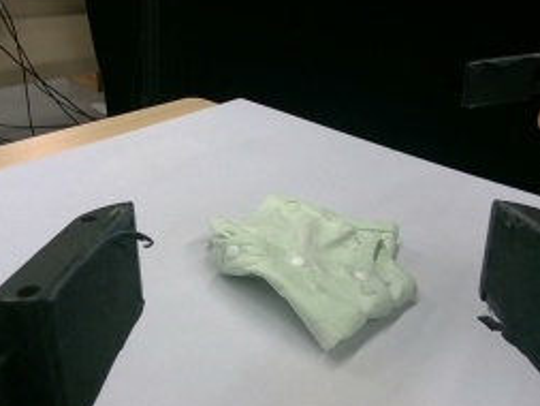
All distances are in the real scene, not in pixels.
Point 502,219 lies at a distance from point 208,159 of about 44.5 cm.
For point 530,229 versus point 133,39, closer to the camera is point 530,229.
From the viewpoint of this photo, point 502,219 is 8.0 cm away.
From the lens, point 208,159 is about 50.8 cm away.
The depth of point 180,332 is 28.7 cm.
